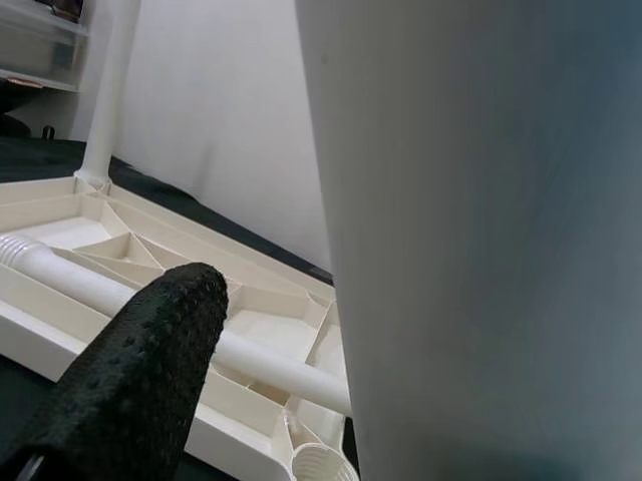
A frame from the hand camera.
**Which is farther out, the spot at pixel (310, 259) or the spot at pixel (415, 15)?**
The spot at pixel (310, 259)

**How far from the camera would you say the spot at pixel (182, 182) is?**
0.827 m

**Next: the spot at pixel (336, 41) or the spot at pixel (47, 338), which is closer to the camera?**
The spot at pixel (336, 41)

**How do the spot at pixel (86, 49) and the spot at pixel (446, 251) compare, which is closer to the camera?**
The spot at pixel (446, 251)

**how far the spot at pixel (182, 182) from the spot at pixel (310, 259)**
0.308 m

